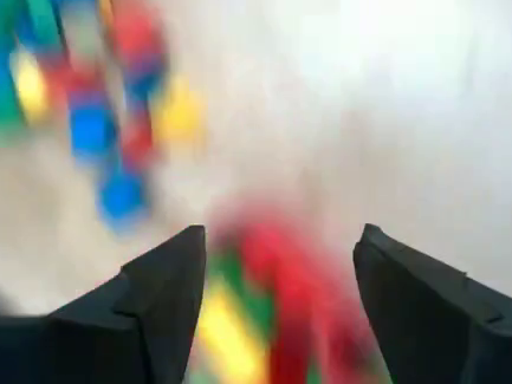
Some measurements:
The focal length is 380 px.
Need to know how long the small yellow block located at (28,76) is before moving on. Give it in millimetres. 55 mm
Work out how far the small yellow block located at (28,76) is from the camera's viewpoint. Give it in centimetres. 29.5 cm
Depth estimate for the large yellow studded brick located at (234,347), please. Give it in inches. 9.8 in
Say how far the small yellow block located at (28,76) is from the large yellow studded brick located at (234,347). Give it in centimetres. 25.4 cm
